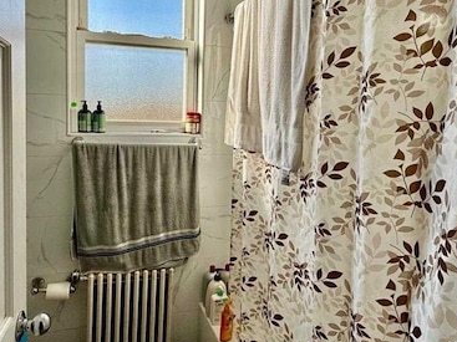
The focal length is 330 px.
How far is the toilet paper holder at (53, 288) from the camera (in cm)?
153.9
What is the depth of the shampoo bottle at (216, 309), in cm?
171.7
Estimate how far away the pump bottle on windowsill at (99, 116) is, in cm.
162.5
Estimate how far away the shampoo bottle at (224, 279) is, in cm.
183.4
